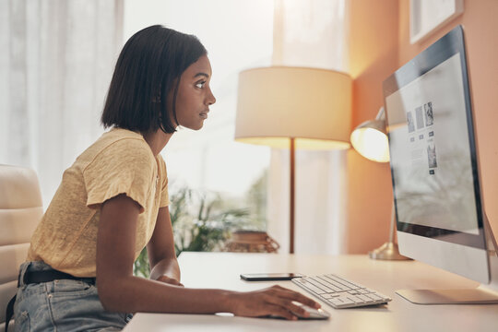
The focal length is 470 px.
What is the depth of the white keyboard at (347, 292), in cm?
98.1
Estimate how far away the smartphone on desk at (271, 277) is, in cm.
120.7
